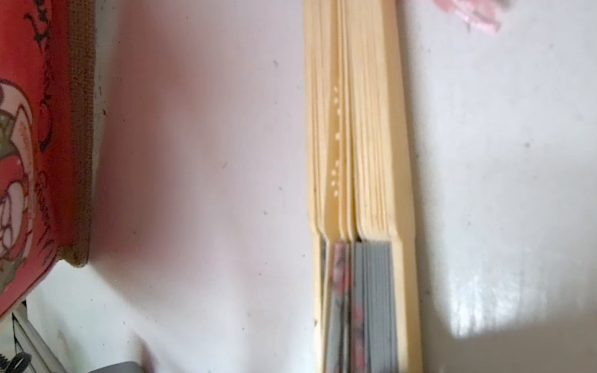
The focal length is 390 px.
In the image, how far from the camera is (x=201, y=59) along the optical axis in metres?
0.163

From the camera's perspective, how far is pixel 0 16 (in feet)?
0.686

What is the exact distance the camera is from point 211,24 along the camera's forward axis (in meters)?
0.156

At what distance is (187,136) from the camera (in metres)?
0.177

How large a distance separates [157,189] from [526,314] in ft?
0.580

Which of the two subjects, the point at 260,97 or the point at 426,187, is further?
the point at 260,97

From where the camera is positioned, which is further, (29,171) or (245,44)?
(29,171)

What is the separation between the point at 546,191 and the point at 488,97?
0.022 m

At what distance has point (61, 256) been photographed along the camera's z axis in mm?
296

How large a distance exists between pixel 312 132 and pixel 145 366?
192 mm

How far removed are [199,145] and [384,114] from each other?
10.0 centimetres

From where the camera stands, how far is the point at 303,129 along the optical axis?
0.395ft

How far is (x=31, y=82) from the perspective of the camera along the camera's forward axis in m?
0.232

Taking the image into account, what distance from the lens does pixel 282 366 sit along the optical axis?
0.140 meters

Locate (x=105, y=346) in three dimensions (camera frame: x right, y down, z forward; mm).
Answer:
(-122, 100, 295)

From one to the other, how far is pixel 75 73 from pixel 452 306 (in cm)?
24.5

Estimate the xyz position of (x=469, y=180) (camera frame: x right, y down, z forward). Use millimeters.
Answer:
(38, -1, 79)

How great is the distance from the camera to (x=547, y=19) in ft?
0.211

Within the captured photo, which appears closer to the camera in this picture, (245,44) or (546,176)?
(546,176)

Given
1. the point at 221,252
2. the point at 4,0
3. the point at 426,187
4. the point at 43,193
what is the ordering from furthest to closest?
the point at 43,193 → the point at 4,0 → the point at 221,252 → the point at 426,187

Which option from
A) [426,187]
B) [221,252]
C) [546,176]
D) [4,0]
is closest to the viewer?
[546,176]

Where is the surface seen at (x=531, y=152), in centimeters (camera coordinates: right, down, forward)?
(4.6, -0.7, 6.8)

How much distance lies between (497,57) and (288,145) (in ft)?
0.228
